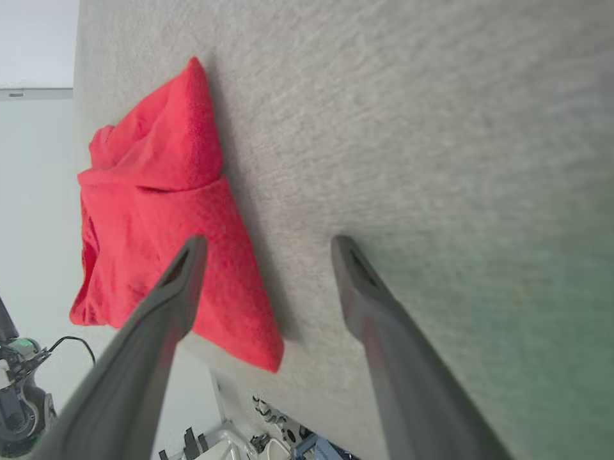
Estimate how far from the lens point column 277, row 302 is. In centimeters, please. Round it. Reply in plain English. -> Point column 277, row 302 sits 14 centimeters from the camera.
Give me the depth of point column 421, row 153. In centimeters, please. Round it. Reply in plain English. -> From where the picture was taken, point column 421, row 153 is about 8 centimeters away.
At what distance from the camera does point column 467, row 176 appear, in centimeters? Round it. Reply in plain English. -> The depth of point column 467, row 176 is 7 centimeters.
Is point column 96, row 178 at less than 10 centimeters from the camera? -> Nope
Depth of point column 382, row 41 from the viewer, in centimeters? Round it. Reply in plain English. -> The camera is separated from point column 382, row 41 by 8 centimeters.
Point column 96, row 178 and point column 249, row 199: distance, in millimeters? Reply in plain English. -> From point column 96, row 178 to point column 249, row 199 it is 136 millimeters.
